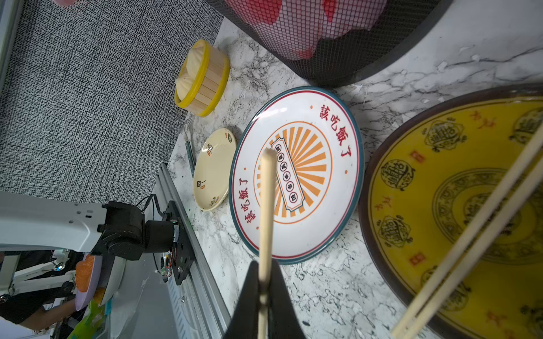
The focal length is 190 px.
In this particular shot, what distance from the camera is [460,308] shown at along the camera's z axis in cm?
11.8

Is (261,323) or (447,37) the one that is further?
(447,37)

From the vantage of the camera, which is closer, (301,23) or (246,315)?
(246,315)

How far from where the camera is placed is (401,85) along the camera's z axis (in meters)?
0.178

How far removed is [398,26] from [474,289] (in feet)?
0.632

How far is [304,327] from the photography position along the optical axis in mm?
191

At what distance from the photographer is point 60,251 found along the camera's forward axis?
962mm

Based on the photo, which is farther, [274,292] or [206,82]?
[206,82]

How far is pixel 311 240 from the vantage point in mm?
189

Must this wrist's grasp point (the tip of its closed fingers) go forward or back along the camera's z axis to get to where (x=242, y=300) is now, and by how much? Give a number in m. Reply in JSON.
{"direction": "back", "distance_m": 0.026}

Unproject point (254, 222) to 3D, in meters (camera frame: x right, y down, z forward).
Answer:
(-0.014, 0.073, 0.260)

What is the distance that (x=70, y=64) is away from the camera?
47.9cm

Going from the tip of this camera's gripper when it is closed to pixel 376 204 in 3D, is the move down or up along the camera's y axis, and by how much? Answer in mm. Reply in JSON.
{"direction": "up", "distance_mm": 19}

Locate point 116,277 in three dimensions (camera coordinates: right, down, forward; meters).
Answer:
(-0.518, 0.370, 0.664)

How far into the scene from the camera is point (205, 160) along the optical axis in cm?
41.9

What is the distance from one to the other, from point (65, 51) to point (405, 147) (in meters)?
0.727

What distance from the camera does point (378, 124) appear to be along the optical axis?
0.609 feet

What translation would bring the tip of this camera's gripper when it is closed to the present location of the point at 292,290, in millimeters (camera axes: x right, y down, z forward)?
(30, 80, 116)

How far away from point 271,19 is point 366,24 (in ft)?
0.269

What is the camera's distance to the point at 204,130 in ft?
1.579

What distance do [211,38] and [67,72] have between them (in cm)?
40.1

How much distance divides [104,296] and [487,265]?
36.67 inches

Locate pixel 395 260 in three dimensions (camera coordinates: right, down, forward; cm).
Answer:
(10.0, 6.8, 14.5)

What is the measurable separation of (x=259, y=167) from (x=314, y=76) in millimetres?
138

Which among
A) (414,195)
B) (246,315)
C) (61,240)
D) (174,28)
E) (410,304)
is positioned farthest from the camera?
(174,28)

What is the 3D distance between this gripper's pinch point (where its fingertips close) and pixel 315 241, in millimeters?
102

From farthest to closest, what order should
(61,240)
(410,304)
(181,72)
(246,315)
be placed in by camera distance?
(181,72) → (61,240) → (410,304) → (246,315)
